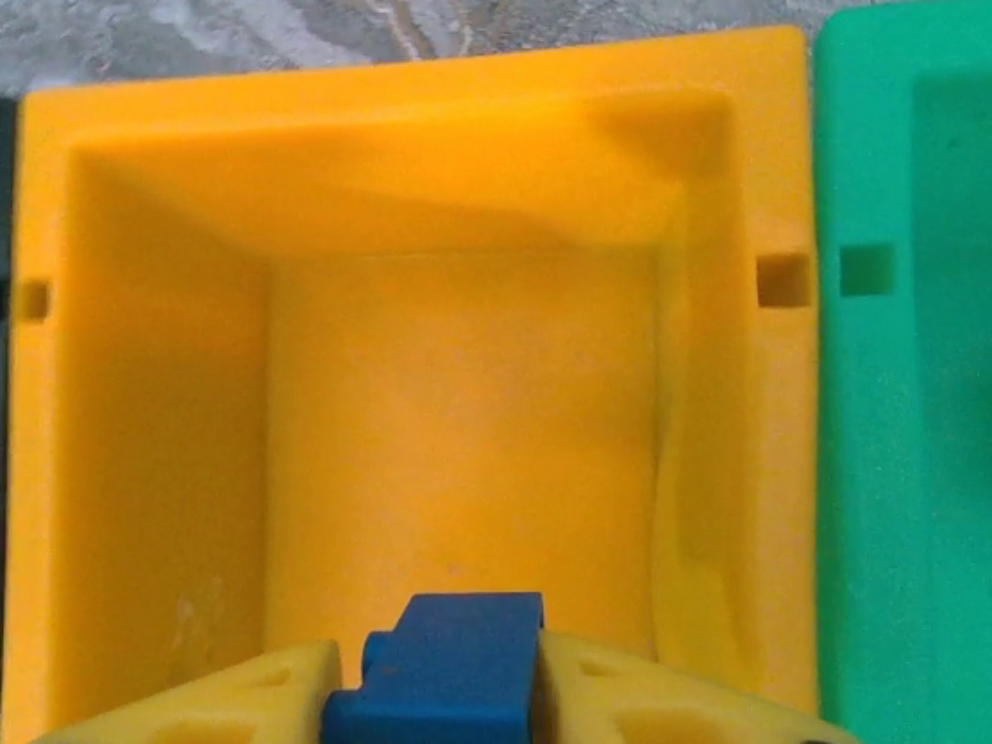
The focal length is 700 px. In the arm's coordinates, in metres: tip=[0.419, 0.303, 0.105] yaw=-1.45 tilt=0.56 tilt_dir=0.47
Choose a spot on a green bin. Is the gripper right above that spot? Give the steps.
Green bin: at (908, 426)
Where the gripper would land: (435, 671)
Gap right in the picture ≈ 0.060 m
Gap up in the picture ≈ 0.031 m
Picture right, in the arm's axes = (cos(yaw), sin(yaw)) = (cos(-1.45), sin(-1.45)) = (0.121, -0.993)
Picture up, in the arm's axes = (-sin(yaw), cos(yaw)) = (0.993, 0.121)
Move = gap right × picture right + gap up × picture up = 0.060 × (0.121, -0.993) + 0.031 × (0.993, 0.121) = (0.038, -0.056) m
Target = tip + move = (0.419, 0.303) + (0.038, -0.056) = (0.457, 0.247) m
Distance to move = √(0.038² + (-0.056)²) = 0.068 m
Lined up (within 0.02 m)? 0.068 ≥ 0.02, so no
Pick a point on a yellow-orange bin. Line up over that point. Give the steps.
Yellow-orange bin: at (462, 408)
Where the gripper would land: (435, 671)
Gap right in the picture ≈ -0.008 m, after correcting for the viewing angle (in raw pixels, the point is right of the landing spot)
Gap up in the picture ≈ 0.041 m
Picture right, in the arm's axes = (cos(yaw), sin(yaw)) = (cos(-1.45), sin(-1.45)) = (0.121, -0.993)
Picture up, in the arm's axes = (-sin(yaw), cos(yaw)) = (0.993, 0.121)
Move = gap right × picture right + gap up × picture up = -0.008 × (0.121, -0.993) + 0.041 × (0.993, 0.121) = (0.040, 0.013) m
Target = tip + move = (0.419, 0.303) + (0.040, 0.013) = (0.459, 0.316) m
Distance to move = √(0.040² + 0.013²) = 0.042 m
Lined up to begin with (within 0.02 m)? 0.042 ≥ 0.02, so no
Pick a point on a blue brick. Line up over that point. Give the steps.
Blue brick: at (453, 664)
Where the gripper would land: (435, 671)
Gap right in the picture ≈ 0.004 m
Gap up in the picture ≈ 0.003 m
Picture right, in the arm's axes = (cos(yaw), sin(yaw)) = (cos(-1.45), sin(-1.45)) = (0.121, -0.993)
Picture up, in the arm's axes = (-sin(yaw), cos(yaw)) = (0.993, 0.121)
Move = gap right × picture right + gap up × picture up = 0.004 × (0.121, -0.993) + 0.003 × (0.993, 0.121) = (0.003, -0.004) m
Target = tip + move = (0.419, 0.303) + (0.003, -0.004) = (0.422, 0.299) m
Distance to move = √(0.003² + (-0.004)²) = 0.005 m
Lined up to begin with (within 0.02 m)? 0.005 < 0.02, so yes
